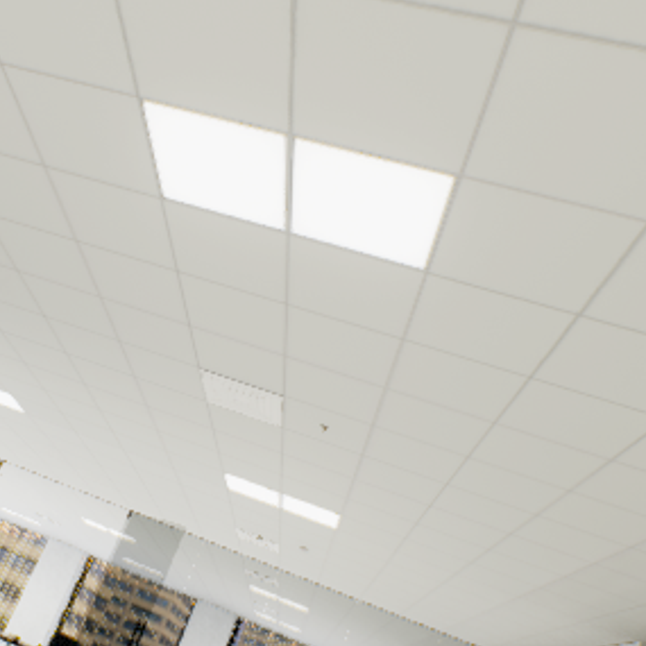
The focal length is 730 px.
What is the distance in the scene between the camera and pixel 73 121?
2454mm

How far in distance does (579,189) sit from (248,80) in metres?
0.93

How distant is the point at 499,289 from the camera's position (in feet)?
8.39

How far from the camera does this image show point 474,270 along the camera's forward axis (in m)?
2.51

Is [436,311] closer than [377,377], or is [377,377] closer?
[436,311]

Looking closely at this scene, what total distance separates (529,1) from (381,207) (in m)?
0.81

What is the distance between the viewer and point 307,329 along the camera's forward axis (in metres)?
3.22

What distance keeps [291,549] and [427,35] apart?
6519 millimetres

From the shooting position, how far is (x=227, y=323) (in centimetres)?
341

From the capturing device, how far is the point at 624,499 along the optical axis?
370 centimetres

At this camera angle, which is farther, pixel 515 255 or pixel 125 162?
pixel 125 162

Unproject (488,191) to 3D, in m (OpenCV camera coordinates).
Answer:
(0.44, -0.36, 2.18)

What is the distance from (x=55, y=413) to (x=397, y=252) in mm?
4438

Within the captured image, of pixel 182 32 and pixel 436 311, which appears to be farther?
pixel 436 311

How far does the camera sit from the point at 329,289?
2.88 m

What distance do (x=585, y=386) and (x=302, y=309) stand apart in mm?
1117

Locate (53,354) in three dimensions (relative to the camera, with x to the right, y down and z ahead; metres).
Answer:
(-1.83, 0.22, 4.66)

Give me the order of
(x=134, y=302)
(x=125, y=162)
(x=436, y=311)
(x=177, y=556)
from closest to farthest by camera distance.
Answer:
(x=125, y=162) → (x=436, y=311) → (x=134, y=302) → (x=177, y=556)

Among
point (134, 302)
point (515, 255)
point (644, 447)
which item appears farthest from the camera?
point (134, 302)

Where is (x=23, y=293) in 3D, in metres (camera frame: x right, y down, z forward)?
(-1.70, -0.17, 3.91)

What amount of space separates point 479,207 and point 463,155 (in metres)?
0.21

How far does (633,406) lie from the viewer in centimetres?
294

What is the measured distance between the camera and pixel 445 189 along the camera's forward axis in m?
2.22
